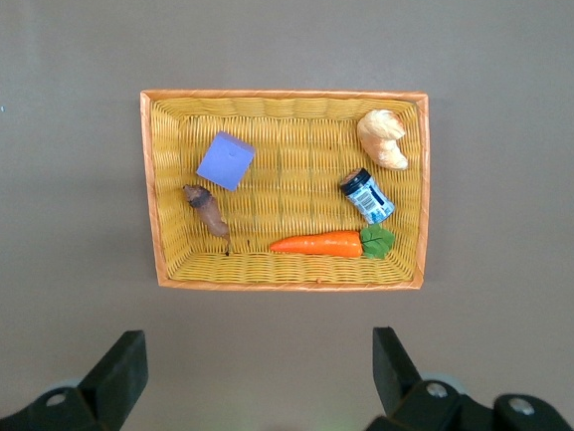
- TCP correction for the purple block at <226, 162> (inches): left 2.7 / up 2.3
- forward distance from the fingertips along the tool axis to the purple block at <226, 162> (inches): 15.0
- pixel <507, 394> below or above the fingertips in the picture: below
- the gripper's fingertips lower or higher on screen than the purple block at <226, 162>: lower
